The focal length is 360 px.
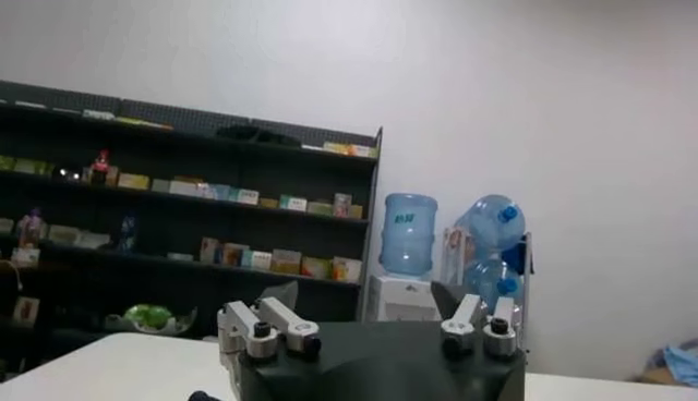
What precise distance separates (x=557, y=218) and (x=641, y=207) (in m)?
0.56

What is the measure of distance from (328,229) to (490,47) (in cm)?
150.0

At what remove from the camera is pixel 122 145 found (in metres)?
1.96

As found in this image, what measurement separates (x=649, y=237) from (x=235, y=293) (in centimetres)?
249.0

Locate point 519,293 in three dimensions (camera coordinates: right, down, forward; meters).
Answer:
(0.764, 0.409, 1.627)

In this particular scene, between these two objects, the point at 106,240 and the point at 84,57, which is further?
the point at 84,57

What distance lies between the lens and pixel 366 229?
1904 millimetres

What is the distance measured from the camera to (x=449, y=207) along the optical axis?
82.63 inches

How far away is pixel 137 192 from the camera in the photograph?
5.659 ft

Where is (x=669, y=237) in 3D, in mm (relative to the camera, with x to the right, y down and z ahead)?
(1962, 204, 2196)

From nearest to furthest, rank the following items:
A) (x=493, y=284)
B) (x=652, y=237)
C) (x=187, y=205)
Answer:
(x=493, y=284)
(x=187, y=205)
(x=652, y=237)

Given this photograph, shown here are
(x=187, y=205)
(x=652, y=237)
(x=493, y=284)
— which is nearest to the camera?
(x=493, y=284)

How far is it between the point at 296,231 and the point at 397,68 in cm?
114.2

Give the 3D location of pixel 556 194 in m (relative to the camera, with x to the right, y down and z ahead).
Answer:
(1.240, -0.057, 2.160)

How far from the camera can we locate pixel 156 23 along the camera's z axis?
2058 millimetres

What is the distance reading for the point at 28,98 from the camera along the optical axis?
6.330 ft

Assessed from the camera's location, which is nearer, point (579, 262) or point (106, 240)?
point (106, 240)

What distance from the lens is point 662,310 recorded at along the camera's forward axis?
214.8cm

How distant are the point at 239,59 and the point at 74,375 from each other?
195.7 cm

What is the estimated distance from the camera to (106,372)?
19.14 inches

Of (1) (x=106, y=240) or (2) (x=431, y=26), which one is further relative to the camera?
(2) (x=431, y=26)

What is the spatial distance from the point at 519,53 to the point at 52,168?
2.72 metres

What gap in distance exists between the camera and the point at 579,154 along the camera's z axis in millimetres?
2196
